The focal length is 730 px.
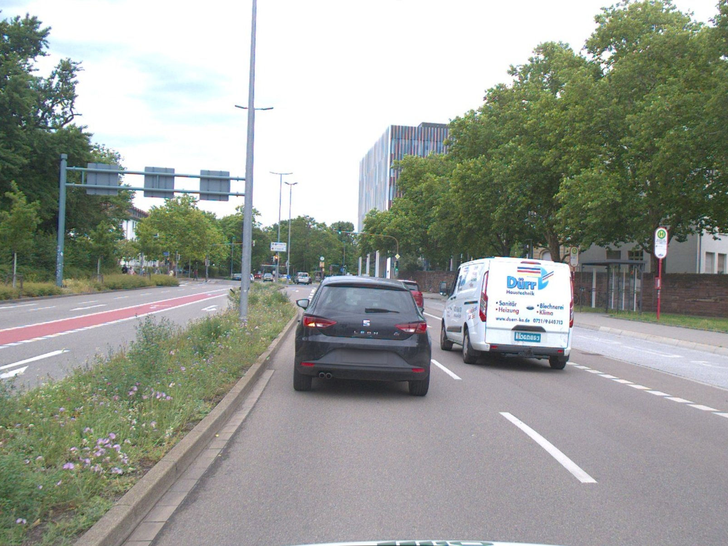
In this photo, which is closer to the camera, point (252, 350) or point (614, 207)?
point (252, 350)

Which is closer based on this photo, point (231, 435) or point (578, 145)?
point (231, 435)

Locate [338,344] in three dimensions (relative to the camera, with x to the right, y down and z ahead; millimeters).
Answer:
(-284, 771, 8334)

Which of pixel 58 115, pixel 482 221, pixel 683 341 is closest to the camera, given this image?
pixel 683 341

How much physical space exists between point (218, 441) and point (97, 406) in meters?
1.09

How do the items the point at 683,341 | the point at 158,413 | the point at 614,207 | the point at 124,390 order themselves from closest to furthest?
the point at 158,413 → the point at 124,390 → the point at 683,341 → the point at 614,207

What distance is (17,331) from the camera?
64.7 feet

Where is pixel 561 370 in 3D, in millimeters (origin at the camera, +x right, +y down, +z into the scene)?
(3663, 1729, 13508)

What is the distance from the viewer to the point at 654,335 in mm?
22073

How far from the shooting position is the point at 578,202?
40.1m

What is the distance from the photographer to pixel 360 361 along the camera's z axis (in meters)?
8.30

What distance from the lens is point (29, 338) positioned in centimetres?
1707

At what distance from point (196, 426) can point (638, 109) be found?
37991 millimetres

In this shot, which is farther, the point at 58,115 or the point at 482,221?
the point at 58,115

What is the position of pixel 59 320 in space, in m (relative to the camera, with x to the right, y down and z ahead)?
(-9.79, 1.45, 24.11)

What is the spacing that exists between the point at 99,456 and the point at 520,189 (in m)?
43.3

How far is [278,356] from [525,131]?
1663 inches

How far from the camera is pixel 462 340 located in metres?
14.9

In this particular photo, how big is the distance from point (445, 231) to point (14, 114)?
3259cm

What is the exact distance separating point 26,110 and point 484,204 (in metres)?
31.5

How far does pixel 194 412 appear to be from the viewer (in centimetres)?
719

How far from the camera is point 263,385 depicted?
967 cm

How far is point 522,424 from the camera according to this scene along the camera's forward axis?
25.2 feet
